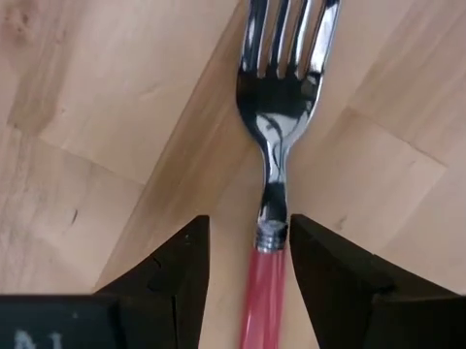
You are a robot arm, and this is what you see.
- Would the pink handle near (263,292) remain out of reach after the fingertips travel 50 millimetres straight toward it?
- nope
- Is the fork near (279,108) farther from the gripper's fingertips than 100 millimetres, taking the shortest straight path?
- nope
